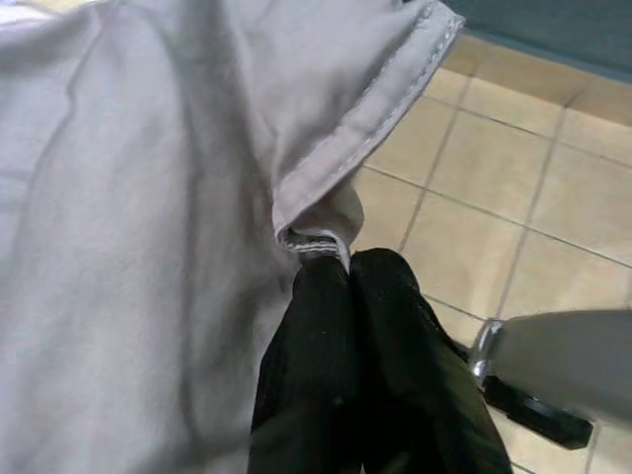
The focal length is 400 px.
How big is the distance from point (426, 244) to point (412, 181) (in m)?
0.139

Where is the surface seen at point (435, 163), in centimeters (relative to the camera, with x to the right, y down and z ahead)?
(24.5, -15.6, 83.2)

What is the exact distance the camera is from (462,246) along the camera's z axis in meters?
0.769

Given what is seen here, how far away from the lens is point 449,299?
0.742m

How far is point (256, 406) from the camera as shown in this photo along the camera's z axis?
0.209ft

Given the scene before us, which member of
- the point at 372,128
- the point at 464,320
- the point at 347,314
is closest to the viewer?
the point at 347,314

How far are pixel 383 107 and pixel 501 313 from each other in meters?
0.736

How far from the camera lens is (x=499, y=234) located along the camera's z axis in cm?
77.2

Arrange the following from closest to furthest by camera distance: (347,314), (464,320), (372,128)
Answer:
(347,314) → (372,128) → (464,320)

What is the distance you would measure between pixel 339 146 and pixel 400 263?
3.1 centimetres

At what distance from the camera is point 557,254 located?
0.758 meters

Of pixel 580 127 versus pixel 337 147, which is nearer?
pixel 337 147

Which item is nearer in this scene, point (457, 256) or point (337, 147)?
point (337, 147)

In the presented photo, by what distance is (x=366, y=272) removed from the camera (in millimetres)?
77

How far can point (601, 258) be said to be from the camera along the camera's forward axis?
2.473ft

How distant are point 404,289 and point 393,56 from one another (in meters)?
0.056

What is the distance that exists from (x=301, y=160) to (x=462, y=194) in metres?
0.771

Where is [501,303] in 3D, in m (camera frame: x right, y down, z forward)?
(0.339, 0.123, 0.737)

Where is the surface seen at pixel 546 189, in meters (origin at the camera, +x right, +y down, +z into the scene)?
(0.458, -0.098, 0.794)

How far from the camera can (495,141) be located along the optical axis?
830mm

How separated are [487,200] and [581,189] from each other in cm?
19.2

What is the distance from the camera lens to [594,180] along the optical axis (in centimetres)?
79.5

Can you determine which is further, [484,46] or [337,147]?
[484,46]
